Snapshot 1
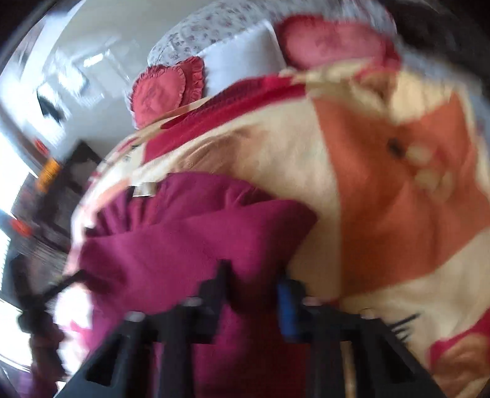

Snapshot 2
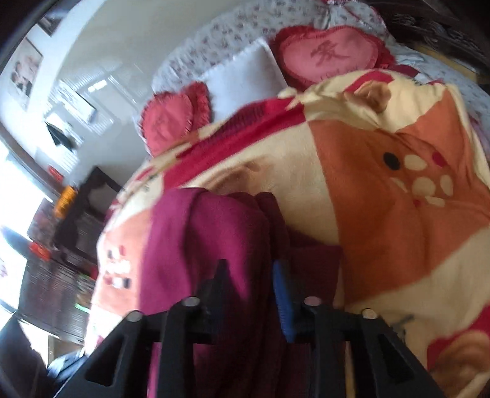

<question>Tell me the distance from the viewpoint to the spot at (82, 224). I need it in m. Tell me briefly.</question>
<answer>The depth is 1.771m.</answer>
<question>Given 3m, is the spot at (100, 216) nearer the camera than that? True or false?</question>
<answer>True.</answer>
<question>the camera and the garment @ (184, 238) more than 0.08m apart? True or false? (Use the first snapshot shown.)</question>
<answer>True.</answer>
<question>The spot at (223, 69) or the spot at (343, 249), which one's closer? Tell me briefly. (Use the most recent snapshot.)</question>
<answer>The spot at (343, 249) is closest.</answer>
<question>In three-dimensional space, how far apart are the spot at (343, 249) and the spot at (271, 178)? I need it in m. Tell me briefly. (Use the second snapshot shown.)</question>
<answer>Approximately 0.112m.</answer>
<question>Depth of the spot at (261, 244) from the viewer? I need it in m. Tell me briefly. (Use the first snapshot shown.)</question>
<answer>About 0.114m.</answer>
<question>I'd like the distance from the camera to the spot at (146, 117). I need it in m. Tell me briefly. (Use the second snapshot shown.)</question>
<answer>Around 0.798m.</answer>
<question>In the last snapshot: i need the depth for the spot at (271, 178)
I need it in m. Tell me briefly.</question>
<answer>0.220m, roughly.</answer>
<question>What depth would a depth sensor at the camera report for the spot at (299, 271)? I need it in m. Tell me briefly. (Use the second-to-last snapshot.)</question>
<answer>0.132m from the camera.</answer>
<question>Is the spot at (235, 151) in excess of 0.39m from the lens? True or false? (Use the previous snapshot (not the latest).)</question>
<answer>False.</answer>
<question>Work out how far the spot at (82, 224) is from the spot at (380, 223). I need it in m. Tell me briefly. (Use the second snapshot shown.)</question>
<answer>Just about 2.747m.</answer>
